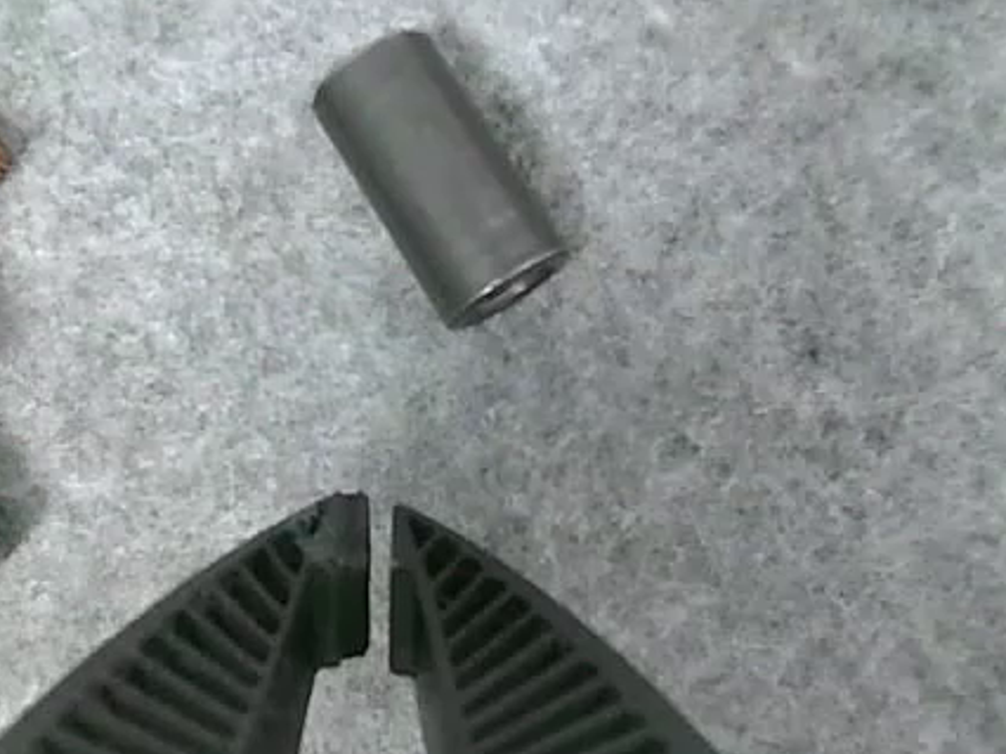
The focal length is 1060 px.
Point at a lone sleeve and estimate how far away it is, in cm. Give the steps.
Pixel: (440, 178)
Edge pixels: (360, 50), (516, 301)
Size in pixels = sqrt((516 - 360)^2 + (301 - 50)^2) = 296 px
Physical size: about 3.7 cm
Distance from the camera = focal length * physical size / size in pixels = 1060 * 3.7 / 296 = 13.2 cm
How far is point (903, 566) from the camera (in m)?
0.133
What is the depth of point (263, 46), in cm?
14.8
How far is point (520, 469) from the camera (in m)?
0.139
